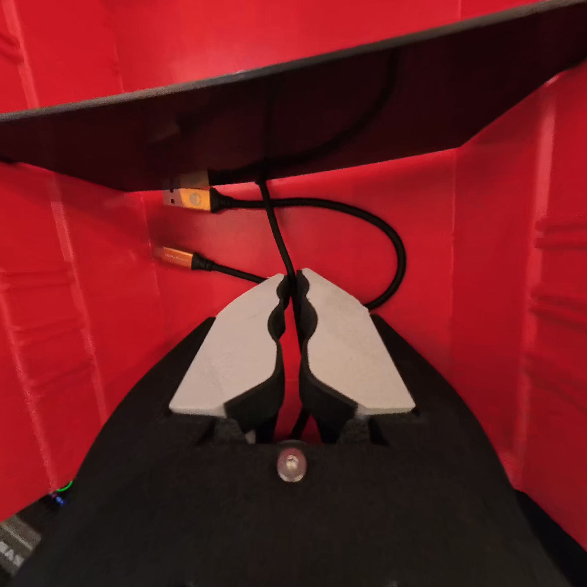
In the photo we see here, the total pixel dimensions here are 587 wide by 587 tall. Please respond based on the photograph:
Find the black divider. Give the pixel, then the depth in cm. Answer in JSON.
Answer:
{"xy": [286, 127], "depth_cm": 8.4}

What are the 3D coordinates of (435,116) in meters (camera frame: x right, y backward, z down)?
(0.050, -0.088, -0.063)

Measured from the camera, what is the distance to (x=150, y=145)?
0.301ft

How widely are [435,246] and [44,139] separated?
17.2 centimetres

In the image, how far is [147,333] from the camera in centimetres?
15.9

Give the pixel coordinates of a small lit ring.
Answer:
(66, 487)

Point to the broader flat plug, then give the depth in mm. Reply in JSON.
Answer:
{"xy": [189, 199], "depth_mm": 146}

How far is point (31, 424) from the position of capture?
106mm

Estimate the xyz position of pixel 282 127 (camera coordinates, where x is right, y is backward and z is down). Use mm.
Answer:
(-4, -85, -57)

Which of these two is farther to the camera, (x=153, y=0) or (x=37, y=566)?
(x=153, y=0)

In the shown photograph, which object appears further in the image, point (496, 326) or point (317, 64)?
point (496, 326)

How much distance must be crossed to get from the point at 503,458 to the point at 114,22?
309 millimetres

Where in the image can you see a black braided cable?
(276,228)

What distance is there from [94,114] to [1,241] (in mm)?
71

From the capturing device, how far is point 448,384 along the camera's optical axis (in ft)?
0.224

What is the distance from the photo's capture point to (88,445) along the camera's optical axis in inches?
4.87

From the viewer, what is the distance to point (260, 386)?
6.8 cm

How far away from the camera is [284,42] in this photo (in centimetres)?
13.1

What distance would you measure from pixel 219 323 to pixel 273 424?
11.2 centimetres

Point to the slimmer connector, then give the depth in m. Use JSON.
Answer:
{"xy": [176, 258], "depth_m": 0.155}

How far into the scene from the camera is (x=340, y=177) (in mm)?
137
